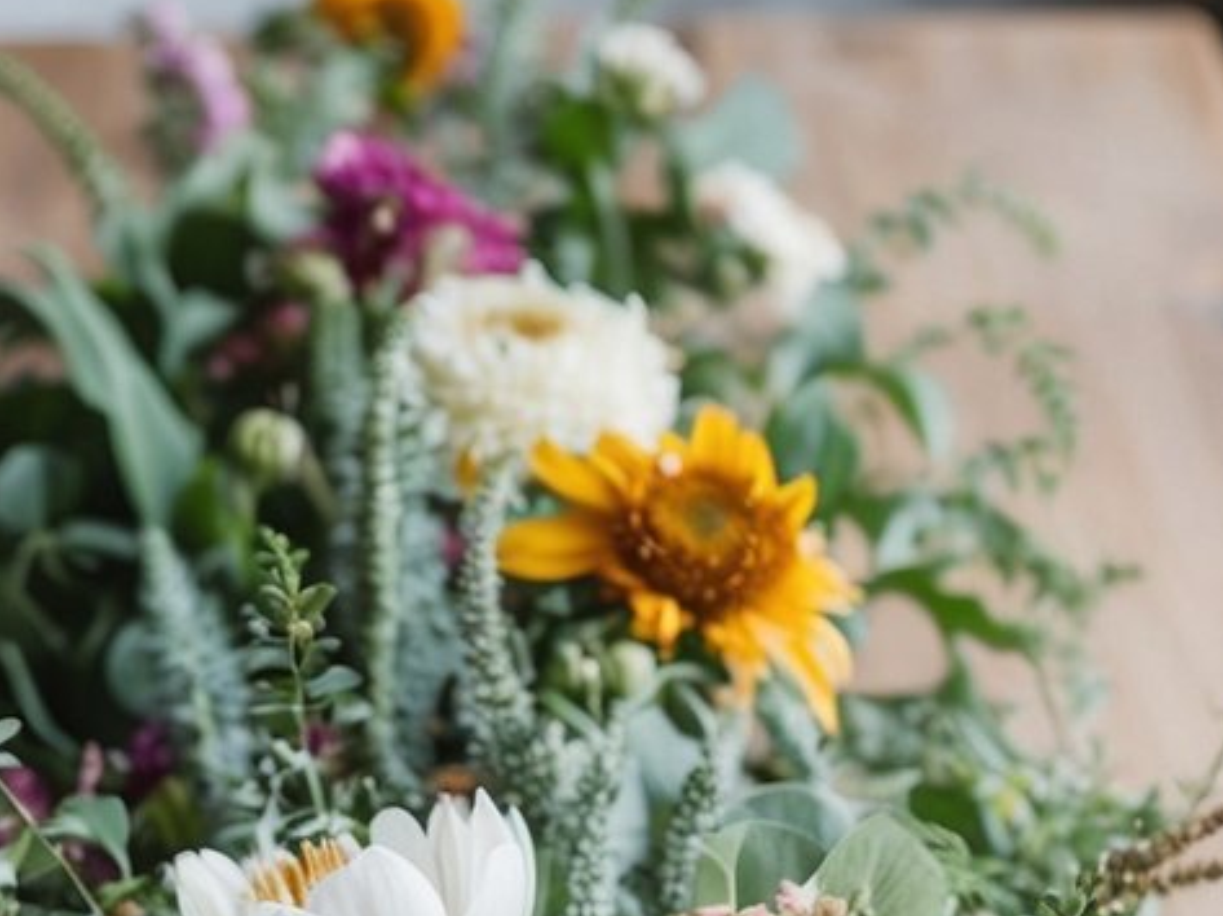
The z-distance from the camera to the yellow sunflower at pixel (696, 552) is 113.3 centimeters.
